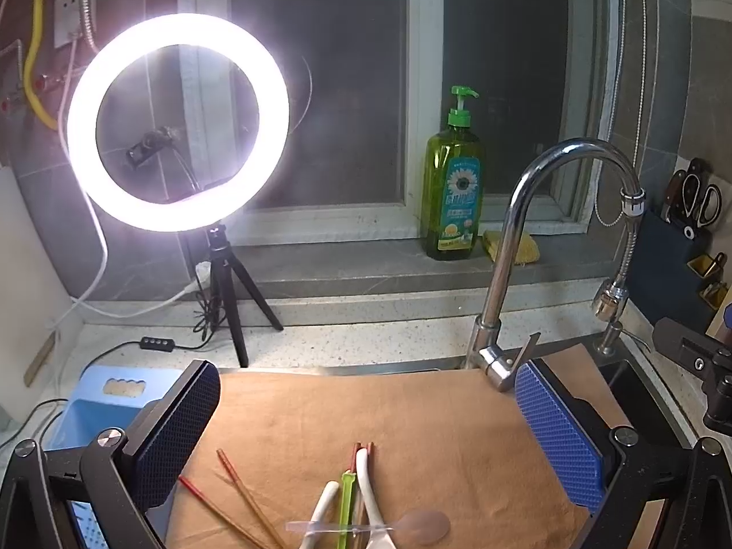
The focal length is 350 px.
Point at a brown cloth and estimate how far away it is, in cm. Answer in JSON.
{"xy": [461, 429], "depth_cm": 36.1}
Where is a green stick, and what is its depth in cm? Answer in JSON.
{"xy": [346, 501], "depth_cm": 28.5}
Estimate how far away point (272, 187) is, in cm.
61.3
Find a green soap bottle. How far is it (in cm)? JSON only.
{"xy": [453, 199], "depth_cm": 53.4}
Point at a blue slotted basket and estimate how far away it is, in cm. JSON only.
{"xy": [100, 417], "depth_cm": 32.7}
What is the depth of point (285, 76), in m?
0.517
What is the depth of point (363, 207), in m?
0.645
